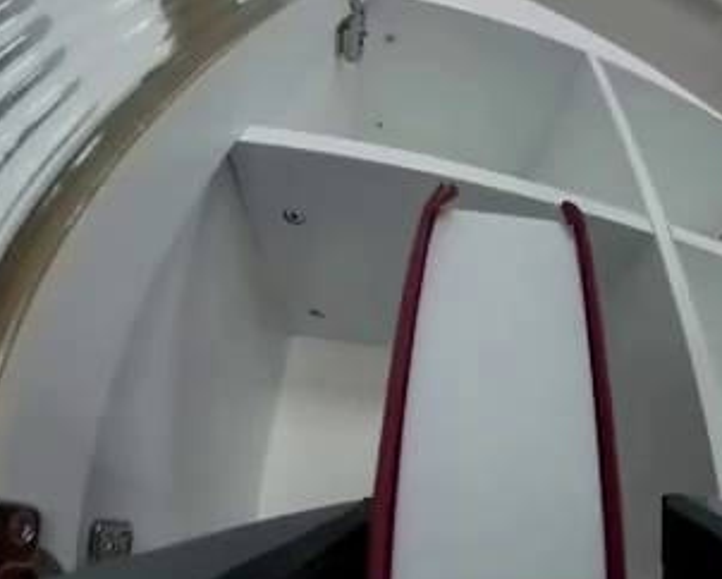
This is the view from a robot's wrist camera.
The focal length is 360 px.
Prompt: Find the distance between the white shelf @ (x=292, y=400) and the camera. Tell me briefly.
Response: 369 mm, roughly.

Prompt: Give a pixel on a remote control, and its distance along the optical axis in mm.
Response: This image doesn't seem to have a remote control in it.

